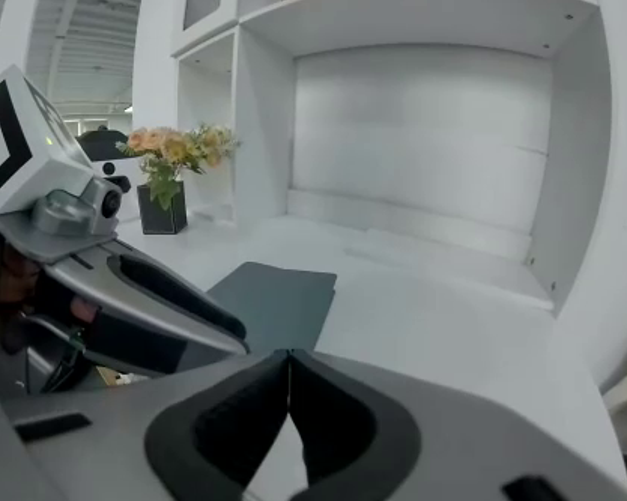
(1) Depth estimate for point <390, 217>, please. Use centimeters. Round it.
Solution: From where the picture was taken, point <390, 217> is about 60 cm away.
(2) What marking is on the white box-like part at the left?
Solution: It has a bold black angular marking on it.
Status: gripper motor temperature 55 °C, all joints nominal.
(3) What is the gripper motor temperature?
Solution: The gripper motor temperature is 55 °C.
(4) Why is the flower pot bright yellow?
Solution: The flower pot isn't yellow; it is dark, nearly black.
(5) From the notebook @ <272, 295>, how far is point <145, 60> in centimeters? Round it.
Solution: From the notebook @ <272, 295> to point <145, 60> it is 183 cm.
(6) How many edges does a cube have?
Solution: A cube has 12 edges.
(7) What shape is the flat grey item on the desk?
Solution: It is roughly rectangular.
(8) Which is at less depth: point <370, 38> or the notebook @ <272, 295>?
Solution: When point <370, 38> and the notebook @ <272, 295> are compared by distance to the camera, the closer is the notebook @ <272, 295>.
